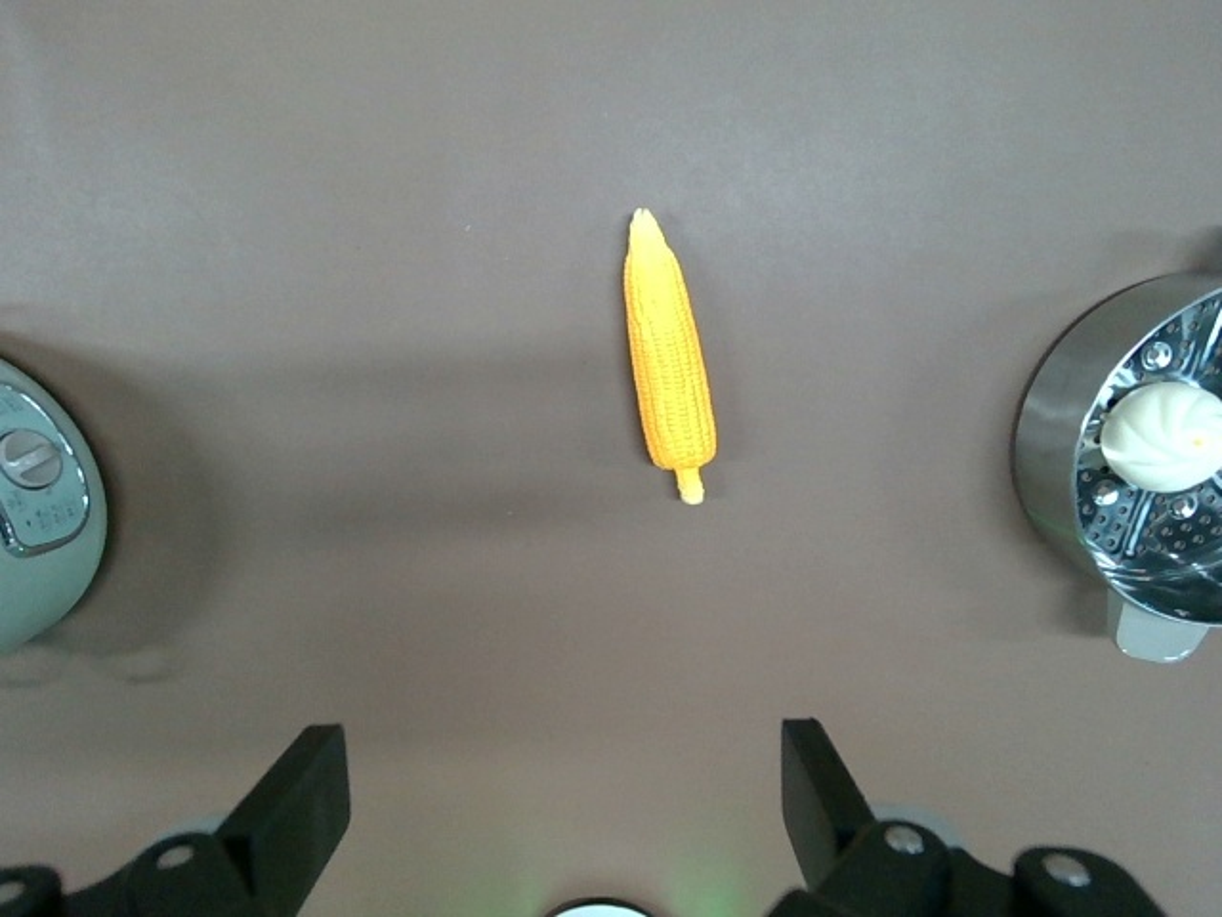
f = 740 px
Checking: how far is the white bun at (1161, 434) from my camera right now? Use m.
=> 0.513 m
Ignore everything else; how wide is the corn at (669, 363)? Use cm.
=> 4.9 cm
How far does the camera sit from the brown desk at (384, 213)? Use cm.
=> 51.7 cm
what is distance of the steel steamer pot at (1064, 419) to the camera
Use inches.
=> 19.2 in
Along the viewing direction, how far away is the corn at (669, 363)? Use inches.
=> 19.4 in
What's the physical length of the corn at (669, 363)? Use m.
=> 0.209 m
